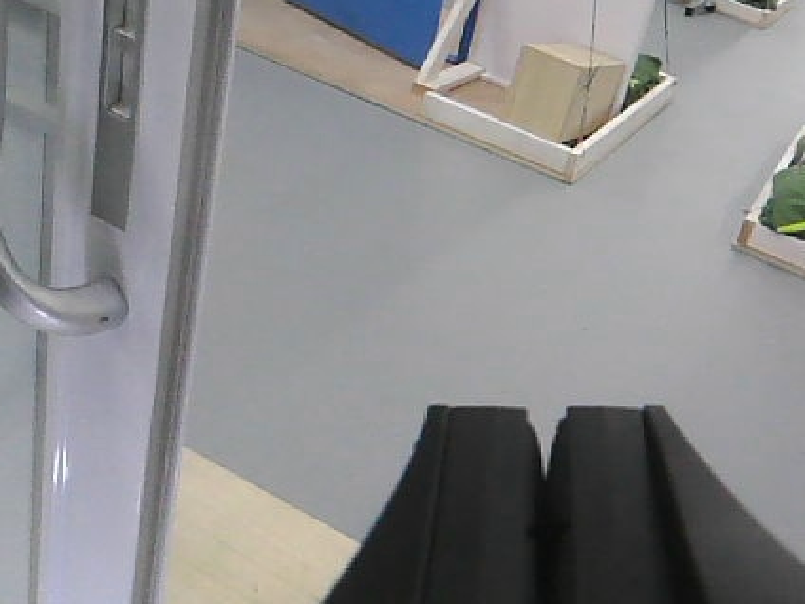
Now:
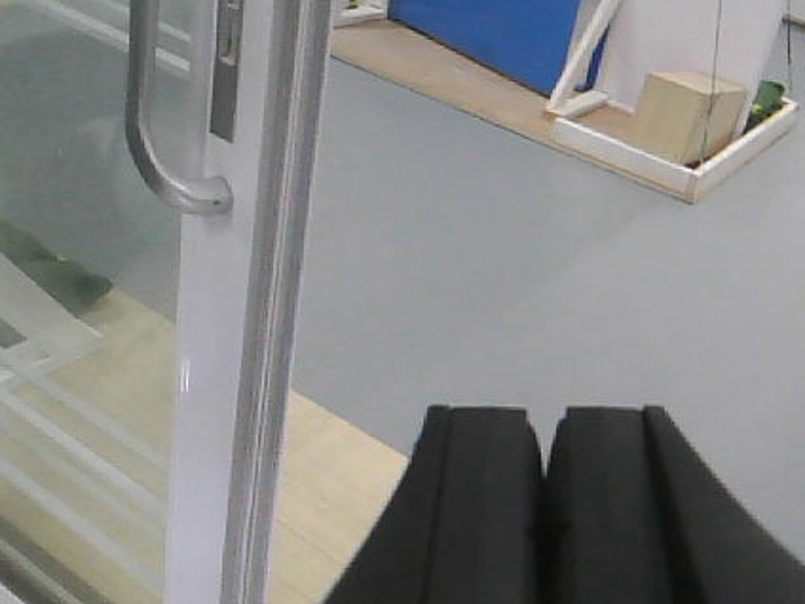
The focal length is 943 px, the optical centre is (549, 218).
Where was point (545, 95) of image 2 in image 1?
[415, 67]
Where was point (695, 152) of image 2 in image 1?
[574, 130]
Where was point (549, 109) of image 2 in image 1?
[419, 81]
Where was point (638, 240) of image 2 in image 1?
[515, 224]
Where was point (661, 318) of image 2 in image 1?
[540, 310]
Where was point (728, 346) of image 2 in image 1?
[609, 338]
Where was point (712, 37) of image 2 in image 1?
[590, 8]
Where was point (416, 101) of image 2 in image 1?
[272, 72]
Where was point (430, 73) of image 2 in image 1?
[287, 40]
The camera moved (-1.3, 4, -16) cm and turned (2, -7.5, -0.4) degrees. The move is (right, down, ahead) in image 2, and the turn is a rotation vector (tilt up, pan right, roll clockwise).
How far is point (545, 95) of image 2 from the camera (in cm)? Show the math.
Same point in image 1: (415, 67)
Lens distortion: small
With the camera's turn undone = (415, 67) rotated by (-2, 7.5, 0.4) degrees = (541, 101)
Shift in y = 101 - 95 = 6 px, too small to triangulate
Estimated depth: about 351.4 cm
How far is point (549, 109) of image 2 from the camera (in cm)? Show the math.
Same point in image 1: (419, 81)
Lens distortion: small
With the camera's turn undone = (419, 81) rotated by (-2, 7.5, 0.4) degrees = (544, 115)
Shift in y = 115 - 109 = 6 px, too small to triangulate
Estimated depth: about 327.6 cm
